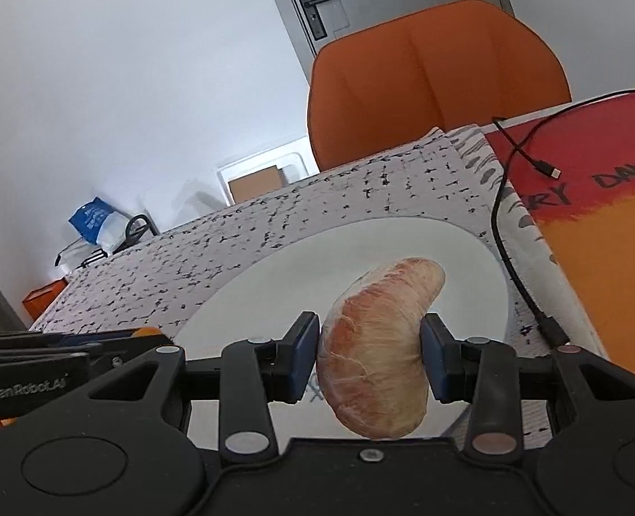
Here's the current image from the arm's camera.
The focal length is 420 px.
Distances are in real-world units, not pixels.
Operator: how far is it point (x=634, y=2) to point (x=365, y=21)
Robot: 1.070 m
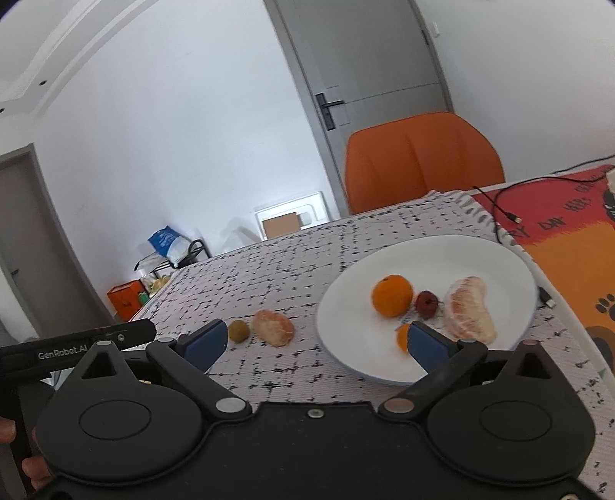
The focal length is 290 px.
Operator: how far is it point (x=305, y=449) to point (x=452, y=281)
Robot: 0.279 m
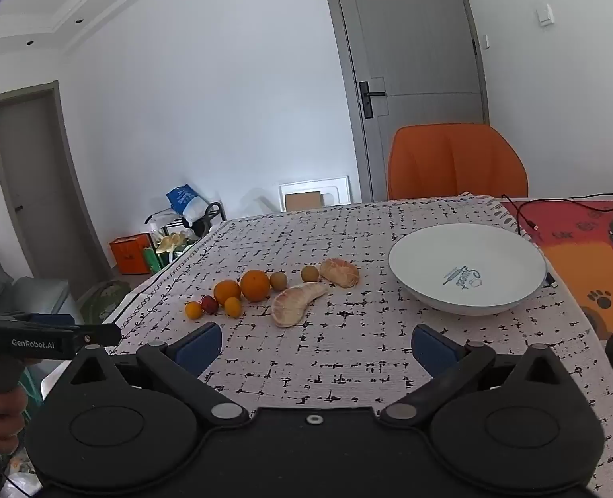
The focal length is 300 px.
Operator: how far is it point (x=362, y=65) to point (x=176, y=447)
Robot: 1.904 m
